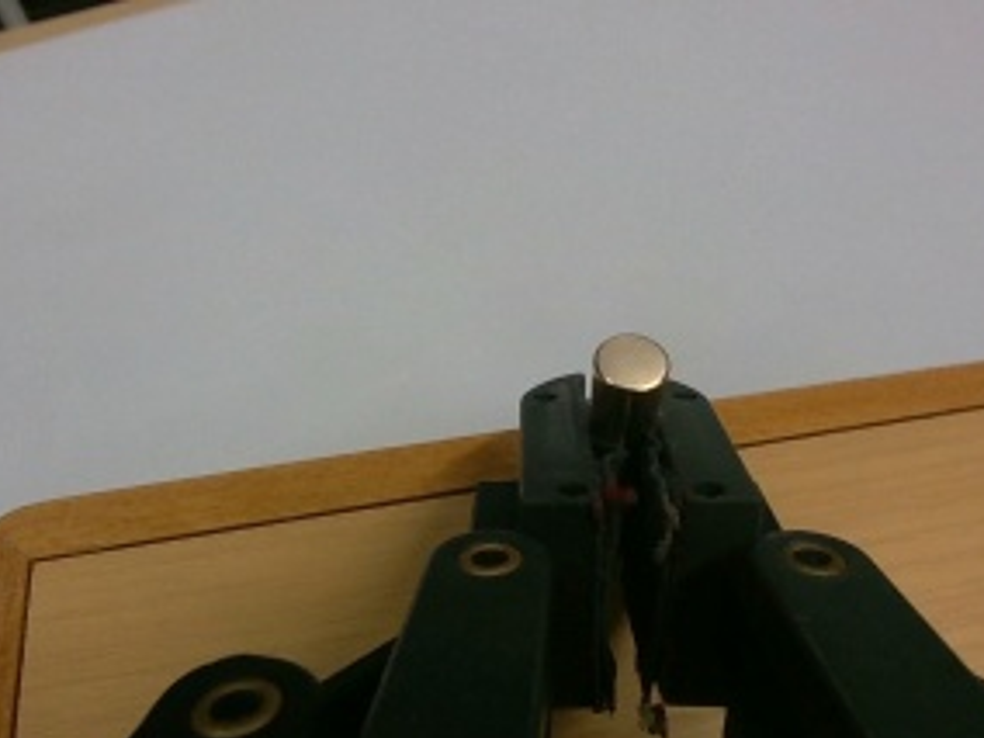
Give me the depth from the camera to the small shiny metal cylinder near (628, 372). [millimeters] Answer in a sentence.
From the lens, the small shiny metal cylinder near (628, 372) is about 83 mm away.
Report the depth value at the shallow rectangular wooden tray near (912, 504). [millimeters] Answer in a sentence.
The z-distance from the camera to the shallow rectangular wooden tray near (912, 504) is 130 mm.
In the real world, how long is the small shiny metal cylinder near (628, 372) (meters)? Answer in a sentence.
The actual length of the small shiny metal cylinder near (628, 372) is close to 0.012 m.
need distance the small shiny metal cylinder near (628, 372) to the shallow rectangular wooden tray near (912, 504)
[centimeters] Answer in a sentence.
As the crow flies, the small shiny metal cylinder near (628, 372) to the shallow rectangular wooden tray near (912, 504) is 7.5 cm.
